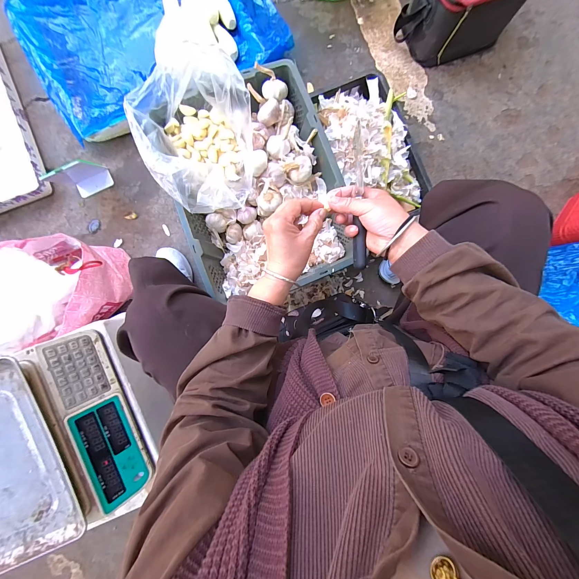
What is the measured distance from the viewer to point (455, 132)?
2.725ft

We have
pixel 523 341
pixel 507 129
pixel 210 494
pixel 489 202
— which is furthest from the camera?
pixel 507 129

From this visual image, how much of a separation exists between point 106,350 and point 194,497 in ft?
1.461

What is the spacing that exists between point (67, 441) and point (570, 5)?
181.5 cm

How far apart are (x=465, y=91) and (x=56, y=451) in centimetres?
137.7

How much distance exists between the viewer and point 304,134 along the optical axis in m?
0.605

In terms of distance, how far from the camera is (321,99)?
25.15 inches

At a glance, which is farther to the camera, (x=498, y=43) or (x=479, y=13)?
(x=498, y=43)

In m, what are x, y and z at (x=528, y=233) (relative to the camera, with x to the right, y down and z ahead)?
(0.319, -0.075, 0.348)

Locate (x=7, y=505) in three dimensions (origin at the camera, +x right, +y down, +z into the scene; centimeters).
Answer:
(-48.0, 36.8, 44.1)

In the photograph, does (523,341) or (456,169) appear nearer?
(523,341)

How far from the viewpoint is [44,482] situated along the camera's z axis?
1.451 feet

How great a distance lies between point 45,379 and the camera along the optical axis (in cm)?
46.3

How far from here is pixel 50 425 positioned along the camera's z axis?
17.74 inches

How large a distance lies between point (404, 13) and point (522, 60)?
0.415 metres

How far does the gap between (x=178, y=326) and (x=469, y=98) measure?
1.091 m

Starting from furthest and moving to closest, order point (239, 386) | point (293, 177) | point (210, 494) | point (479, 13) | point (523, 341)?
point (479, 13), point (293, 177), point (239, 386), point (523, 341), point (210, 494)

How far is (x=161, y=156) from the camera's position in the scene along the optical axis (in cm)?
49.3

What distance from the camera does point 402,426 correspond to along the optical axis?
0.183 meters

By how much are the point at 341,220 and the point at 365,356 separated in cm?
18.3

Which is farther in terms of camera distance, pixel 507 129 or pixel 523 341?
pixel 507 129

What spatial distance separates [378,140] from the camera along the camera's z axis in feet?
2.085

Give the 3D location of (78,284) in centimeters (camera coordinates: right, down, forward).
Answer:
(-48.4, -1.2, 59.7)
